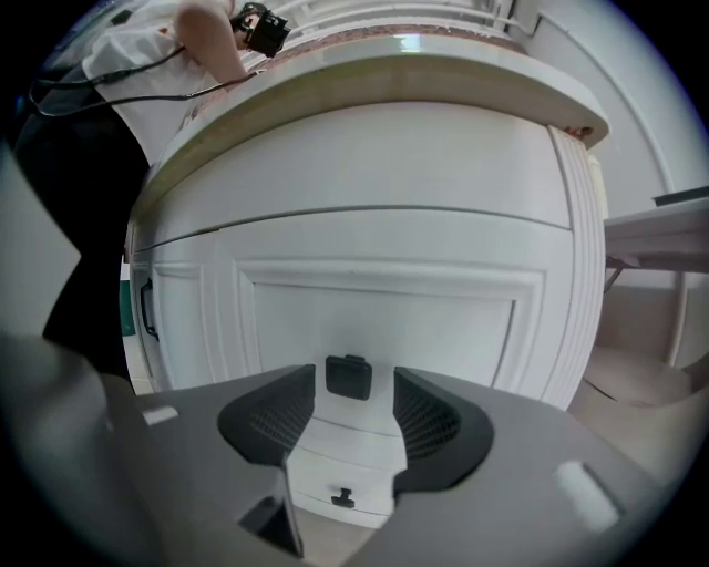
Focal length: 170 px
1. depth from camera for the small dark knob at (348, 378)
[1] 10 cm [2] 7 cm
[1] 10 cm
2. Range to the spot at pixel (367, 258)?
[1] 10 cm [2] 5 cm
[1] 10 cm
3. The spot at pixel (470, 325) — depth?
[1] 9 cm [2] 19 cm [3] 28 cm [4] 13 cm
[1] 9 cm
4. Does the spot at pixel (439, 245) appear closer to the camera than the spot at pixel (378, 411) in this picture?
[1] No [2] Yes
[2] Yes
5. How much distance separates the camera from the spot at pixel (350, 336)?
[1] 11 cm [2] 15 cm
[1] 11 cm
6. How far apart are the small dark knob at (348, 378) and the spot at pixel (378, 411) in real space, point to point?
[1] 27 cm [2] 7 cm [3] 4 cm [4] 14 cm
[3] 4 cm
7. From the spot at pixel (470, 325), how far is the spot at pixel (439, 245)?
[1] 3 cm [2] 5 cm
[2] 5 cm
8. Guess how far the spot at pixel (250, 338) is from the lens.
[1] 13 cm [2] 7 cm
[1] 13 cm
